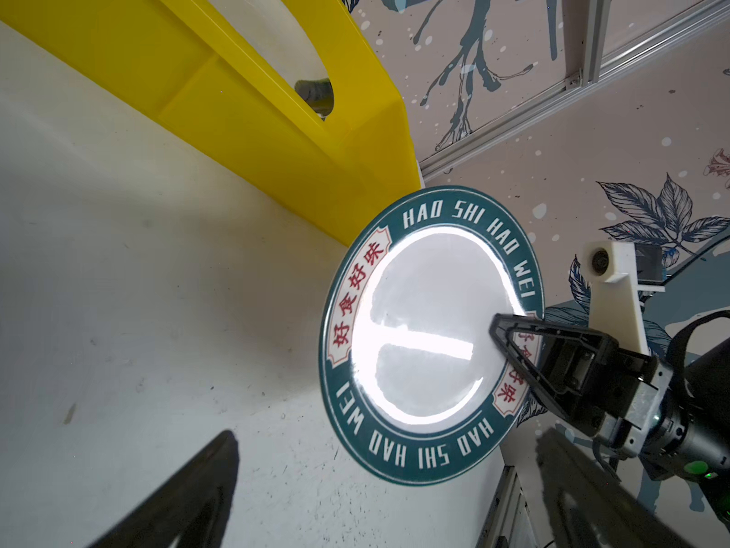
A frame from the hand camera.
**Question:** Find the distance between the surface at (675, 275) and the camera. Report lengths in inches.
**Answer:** About 21.1 inches

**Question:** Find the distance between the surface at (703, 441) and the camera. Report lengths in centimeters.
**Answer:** About 21.2 centimeters

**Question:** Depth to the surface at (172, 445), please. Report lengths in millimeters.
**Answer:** About 184 millimeters

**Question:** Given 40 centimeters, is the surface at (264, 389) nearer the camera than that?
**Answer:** Yes

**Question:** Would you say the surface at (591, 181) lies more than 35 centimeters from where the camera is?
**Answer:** Yes

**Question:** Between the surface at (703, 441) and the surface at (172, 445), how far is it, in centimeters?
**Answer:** About 36.2 centimeters

